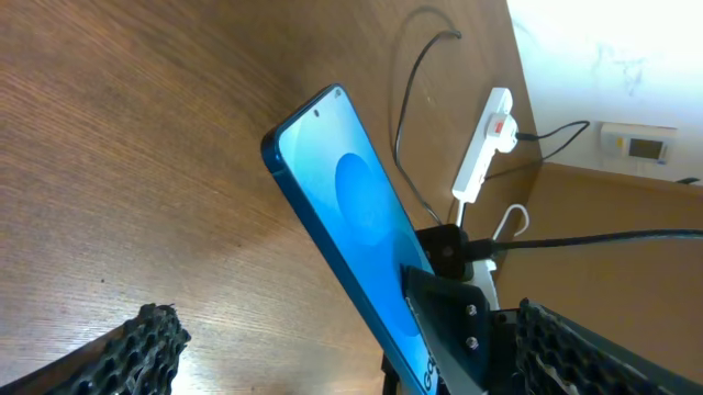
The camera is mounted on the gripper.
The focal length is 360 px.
What advance is still needed to bring the fingertips level with the phone? In mm, please. 67
left/right distance from the fingertips to the phone
In mm, please. Positive means right. -12
Is it an upward or downward move in the gripper's image to point at the phone? up
